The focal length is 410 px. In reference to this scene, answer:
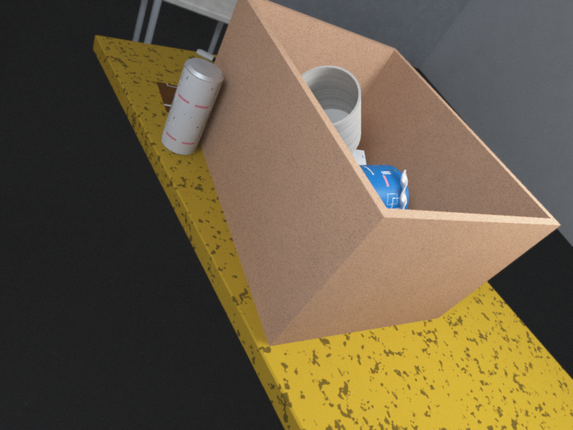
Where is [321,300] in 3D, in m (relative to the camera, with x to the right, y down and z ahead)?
(0.035, 0.085, 0.409)

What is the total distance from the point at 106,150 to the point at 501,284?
2028mm

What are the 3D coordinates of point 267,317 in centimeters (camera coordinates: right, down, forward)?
(-2.1, 11.6, 46.3)

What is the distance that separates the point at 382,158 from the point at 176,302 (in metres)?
0.817

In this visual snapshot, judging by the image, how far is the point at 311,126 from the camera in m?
0.407

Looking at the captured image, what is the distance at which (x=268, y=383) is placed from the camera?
1.461 ft

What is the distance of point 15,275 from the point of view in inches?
42.85

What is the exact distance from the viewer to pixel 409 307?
1.742ft

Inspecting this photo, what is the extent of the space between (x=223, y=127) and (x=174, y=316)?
799mm

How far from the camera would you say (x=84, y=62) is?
1859mm

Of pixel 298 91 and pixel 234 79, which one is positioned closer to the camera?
pixel 298 91

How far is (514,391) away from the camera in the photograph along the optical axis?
58.9 cm

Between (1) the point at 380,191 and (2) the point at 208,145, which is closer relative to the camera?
(1) the point at 380,191

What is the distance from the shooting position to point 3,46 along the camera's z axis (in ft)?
5.519

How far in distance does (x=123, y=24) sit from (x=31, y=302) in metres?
1.753

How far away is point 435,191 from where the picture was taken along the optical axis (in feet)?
2.046

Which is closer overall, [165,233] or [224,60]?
[224,60]
